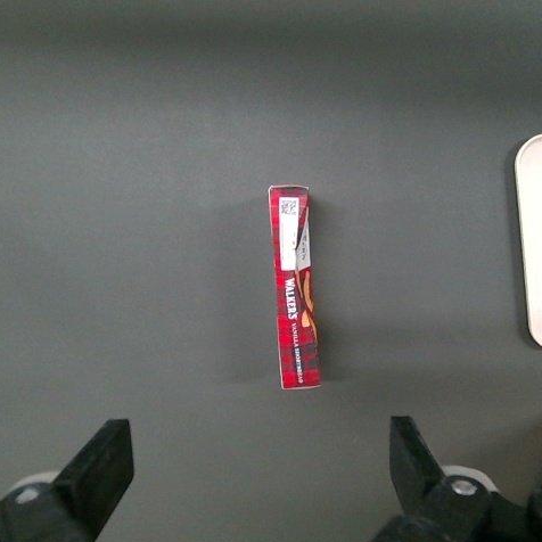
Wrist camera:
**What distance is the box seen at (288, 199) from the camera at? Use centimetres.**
Roughly 43.9 centimetres from the viewpoint.

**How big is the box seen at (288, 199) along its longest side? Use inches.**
Around 8.3 inches, longest side.

